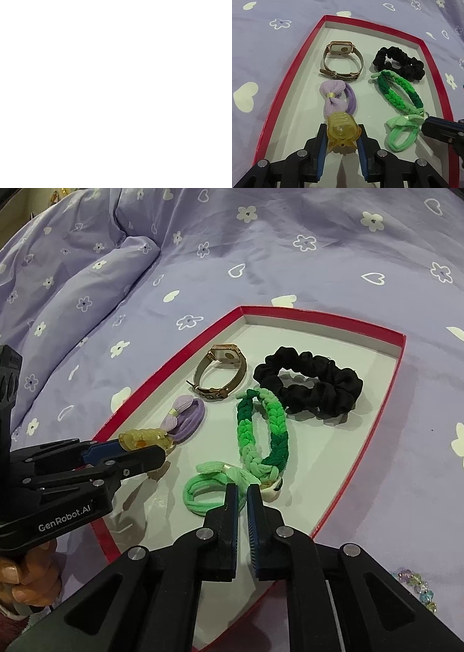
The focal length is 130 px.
From where the picture was taken, the black scrunchie at [400, 64] is about twenty centimetres away.
Compared with the spot at [262, 137], the gold watch at [341, 60] is farther from the lens by ten centimetres.
Relative to the spot at [305, 176], the spot at [332, 133] is further back by four centimetres.
Between the black scrunchie at [400, 64] and the red-rimmed tray at [287, 86], the distance is seventeen centimetres.
Comparing the spot at [299, 21] and the red-rimmed tray at [287, 86], the smaller distance from the camera belongs to the red-rimmed tray at [287, 86].
Looking at the spot at [360, 130] and the spot at [369, 173], the camera sits closer to the spot at [369, 173].
Looking through the camera, the spot at [408, 4] is about thirty-four centimetres away.
